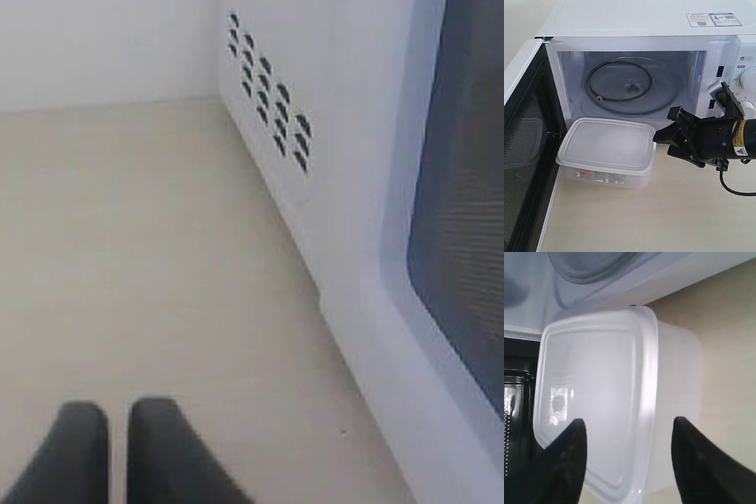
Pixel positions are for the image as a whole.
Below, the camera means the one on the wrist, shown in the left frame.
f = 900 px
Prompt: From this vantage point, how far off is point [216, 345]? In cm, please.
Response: Roughly 44 centimetres.

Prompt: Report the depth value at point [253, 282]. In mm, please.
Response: Roughly 485 millimetres.

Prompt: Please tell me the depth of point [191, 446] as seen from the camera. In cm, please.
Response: Roughly 10 centimetres.

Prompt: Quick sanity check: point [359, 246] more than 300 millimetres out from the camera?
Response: Yes.

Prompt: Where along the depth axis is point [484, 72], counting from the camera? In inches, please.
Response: Roughly 11 inches.

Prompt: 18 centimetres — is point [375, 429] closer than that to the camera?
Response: No.

